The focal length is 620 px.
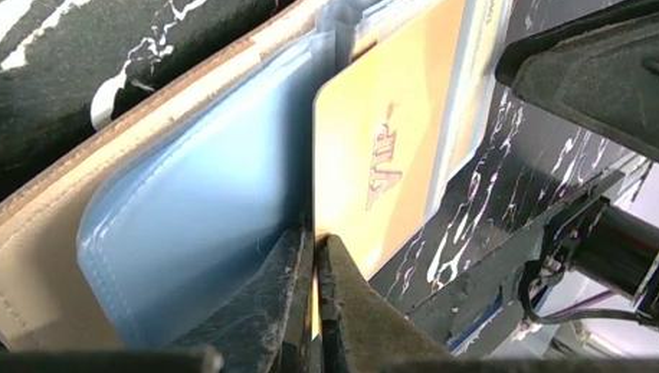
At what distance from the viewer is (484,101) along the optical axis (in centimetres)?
20.3

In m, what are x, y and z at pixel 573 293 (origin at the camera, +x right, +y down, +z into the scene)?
(0.223, 0.097, 0.573)

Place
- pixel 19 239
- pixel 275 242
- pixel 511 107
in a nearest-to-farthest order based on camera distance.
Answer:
pixel 19 239, pixel 275 242, pixel 511 107

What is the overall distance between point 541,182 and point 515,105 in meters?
0.117

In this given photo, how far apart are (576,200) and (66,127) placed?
1.491ft

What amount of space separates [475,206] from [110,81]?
0.206 m

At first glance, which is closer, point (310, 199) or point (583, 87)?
point (310, 199)

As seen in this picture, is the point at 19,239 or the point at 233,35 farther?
the point at 233,35

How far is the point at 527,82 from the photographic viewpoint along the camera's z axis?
0.585 ft

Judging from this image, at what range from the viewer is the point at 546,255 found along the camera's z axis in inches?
17.87

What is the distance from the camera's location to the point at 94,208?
0.092 metres

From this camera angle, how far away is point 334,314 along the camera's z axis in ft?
0.300

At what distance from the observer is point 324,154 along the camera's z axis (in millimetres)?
128

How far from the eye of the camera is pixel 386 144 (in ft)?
0.498

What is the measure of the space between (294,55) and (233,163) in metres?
0.023

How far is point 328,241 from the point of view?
0.437ft

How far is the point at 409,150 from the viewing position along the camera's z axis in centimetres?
16.5

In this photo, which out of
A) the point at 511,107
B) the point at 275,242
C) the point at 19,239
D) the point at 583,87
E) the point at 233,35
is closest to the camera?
the point at 19,239

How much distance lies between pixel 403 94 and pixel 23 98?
88mm

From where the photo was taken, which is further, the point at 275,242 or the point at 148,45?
the point at 275,242

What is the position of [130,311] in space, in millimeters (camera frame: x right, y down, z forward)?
(-34, 21, 105)

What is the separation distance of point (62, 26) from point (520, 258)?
0.380 meters

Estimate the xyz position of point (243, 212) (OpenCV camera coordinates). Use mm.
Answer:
(-17, 5, 121)
